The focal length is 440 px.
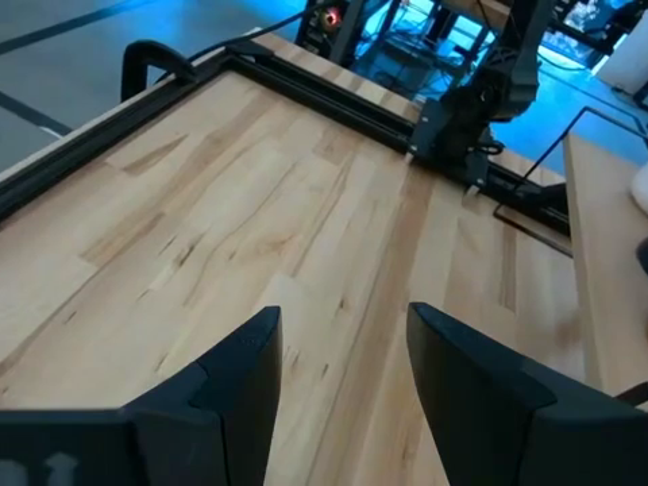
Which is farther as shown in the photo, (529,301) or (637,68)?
(637,68)

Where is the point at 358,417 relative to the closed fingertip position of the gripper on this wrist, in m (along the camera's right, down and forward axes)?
(0.023, 0.124, 0.250)

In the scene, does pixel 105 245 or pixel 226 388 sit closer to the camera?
pixel 226 388

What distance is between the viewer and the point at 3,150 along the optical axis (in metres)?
1.483

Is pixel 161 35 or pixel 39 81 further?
pixel 161 35

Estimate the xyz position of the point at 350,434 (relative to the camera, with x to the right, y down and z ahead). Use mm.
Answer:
(20, 153, 348)

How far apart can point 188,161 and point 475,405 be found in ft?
1.578

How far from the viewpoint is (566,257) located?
640 mm

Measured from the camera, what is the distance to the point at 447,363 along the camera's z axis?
8.3 centimetres

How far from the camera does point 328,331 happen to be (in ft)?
1.338

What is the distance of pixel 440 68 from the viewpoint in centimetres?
301.7

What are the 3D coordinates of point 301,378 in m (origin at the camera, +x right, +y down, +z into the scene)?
(-0.019, 0.114, 0.366)

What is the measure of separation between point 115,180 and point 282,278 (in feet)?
0.664

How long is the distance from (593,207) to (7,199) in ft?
1.773

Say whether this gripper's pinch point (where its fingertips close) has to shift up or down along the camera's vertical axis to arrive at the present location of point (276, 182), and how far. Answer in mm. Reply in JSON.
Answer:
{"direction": "up", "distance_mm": 93}

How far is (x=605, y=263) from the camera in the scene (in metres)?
0.366

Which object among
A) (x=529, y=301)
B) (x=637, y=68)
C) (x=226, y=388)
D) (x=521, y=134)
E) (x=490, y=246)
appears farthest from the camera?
(x=637, y=68)

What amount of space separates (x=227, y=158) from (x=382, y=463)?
370 millimetres

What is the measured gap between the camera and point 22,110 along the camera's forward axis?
1648 mm

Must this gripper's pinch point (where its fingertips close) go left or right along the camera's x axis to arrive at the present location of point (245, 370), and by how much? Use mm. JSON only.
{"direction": "left", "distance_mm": 17}

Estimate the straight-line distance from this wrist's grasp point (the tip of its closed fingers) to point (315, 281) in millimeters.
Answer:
335

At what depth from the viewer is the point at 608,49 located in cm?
175.5

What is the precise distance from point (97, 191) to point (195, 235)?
10.7cm

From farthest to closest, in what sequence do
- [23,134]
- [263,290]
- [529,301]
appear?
[23,134] > [529,301] > [263,290]

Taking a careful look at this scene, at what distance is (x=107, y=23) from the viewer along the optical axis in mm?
2306

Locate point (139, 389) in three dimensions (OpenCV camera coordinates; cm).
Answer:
(-13.6, 10.8, 31.4)

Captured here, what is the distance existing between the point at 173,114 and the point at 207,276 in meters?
0.259
